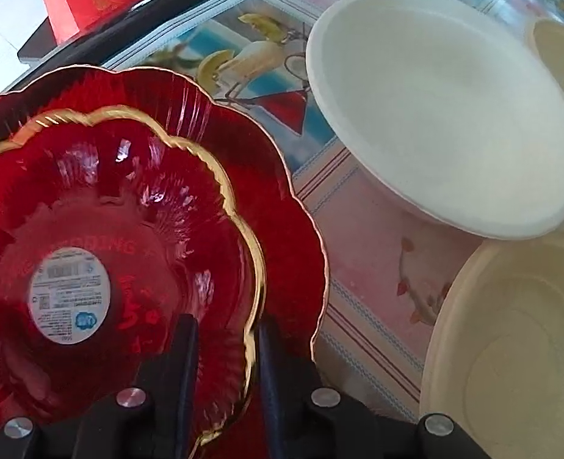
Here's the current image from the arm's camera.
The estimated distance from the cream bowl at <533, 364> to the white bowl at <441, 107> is 15.7 cm.
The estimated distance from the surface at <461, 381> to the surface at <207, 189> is 14.5 cm.
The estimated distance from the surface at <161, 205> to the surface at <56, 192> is 5.4 cm.
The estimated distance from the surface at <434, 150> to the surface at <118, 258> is 17.4 cm.
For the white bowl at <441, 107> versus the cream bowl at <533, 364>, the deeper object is the white bowl.
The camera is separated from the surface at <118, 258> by 15.4 cm.
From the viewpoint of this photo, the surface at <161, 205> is 15.5 cm away.
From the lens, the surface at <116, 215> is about 15.9 cm away.
